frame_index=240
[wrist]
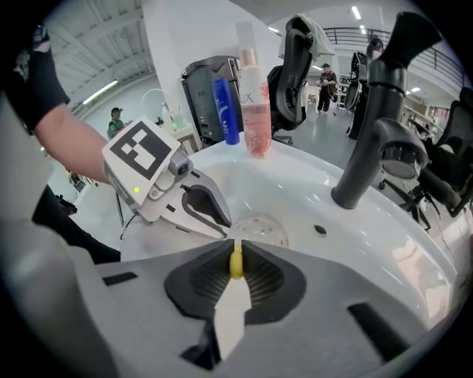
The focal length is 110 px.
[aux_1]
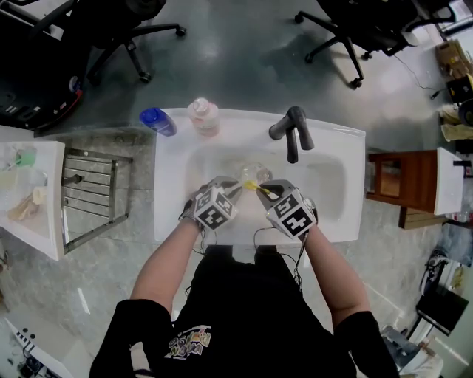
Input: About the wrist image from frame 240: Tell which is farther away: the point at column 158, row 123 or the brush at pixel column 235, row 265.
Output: the point at column 158, row 123
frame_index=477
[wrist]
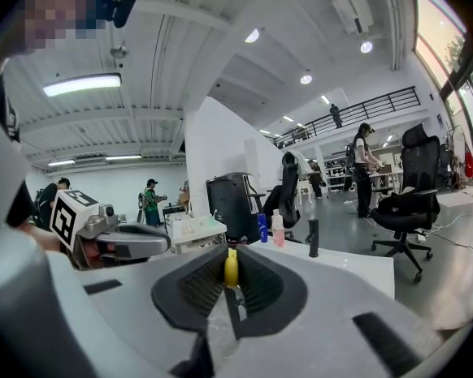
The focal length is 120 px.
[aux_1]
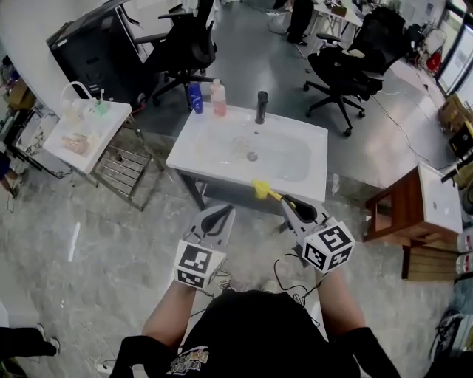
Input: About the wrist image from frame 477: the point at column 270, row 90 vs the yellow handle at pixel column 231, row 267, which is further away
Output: the point at column 270, row 90
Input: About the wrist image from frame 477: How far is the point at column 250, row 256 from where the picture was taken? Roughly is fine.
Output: 7 centimetres
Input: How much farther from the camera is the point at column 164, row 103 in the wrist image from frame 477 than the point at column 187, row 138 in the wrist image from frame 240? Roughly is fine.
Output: 118 centimetres
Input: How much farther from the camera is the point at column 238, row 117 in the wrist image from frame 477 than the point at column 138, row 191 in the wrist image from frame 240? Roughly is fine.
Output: 353 centimetres
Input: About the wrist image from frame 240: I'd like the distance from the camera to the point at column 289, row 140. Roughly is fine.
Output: 127 centimetres
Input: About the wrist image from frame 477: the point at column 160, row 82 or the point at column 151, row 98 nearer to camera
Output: the point at column 160, row 82
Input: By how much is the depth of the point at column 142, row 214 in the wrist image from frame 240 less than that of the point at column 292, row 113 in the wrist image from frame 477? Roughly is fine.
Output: 554 centimetres
